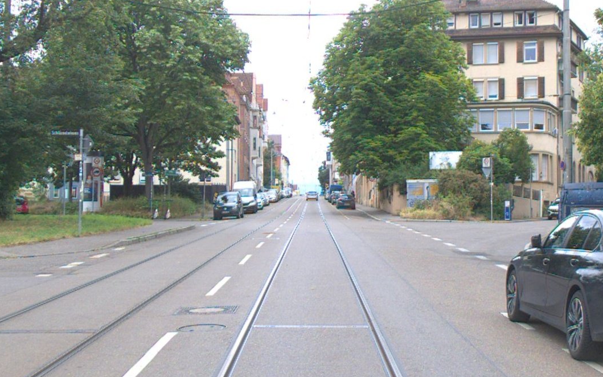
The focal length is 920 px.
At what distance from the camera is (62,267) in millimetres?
19454

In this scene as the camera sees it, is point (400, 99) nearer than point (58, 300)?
No

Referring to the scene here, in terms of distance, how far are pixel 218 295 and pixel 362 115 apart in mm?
58245

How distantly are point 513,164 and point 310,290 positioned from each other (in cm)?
5633

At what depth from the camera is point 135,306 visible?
12.7 metres

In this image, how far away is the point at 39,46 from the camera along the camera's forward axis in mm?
34529

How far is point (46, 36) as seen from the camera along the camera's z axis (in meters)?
34.2

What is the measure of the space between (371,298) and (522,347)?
13.8 feet

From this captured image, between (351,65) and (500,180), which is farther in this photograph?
(351,65)

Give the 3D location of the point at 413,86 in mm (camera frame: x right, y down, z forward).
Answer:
(8913, -7696, 72578)

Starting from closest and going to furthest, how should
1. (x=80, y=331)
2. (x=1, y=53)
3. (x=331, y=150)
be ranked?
1. (x=80, y=331)
2. (x=1, y=53)
3. (x=331, y=150)

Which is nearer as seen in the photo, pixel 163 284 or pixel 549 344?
pixel 549 344

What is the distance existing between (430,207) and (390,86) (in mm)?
14344

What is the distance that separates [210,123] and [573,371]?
161 ft

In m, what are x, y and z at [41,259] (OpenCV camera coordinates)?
(-6.20, 1.62, 22.25)

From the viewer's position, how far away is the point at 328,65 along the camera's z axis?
74.8 meters

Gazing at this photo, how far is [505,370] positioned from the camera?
8117mm

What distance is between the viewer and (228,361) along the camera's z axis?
8.39 metres

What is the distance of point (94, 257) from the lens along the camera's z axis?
22.3 metres

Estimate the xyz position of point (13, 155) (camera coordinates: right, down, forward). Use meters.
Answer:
(-10.39, -1.12, 33.70)

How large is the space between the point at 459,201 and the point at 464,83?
47.3 feet

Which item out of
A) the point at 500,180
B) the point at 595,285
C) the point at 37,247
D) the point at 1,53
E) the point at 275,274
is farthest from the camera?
the point at 500,180

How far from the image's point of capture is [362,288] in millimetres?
14419
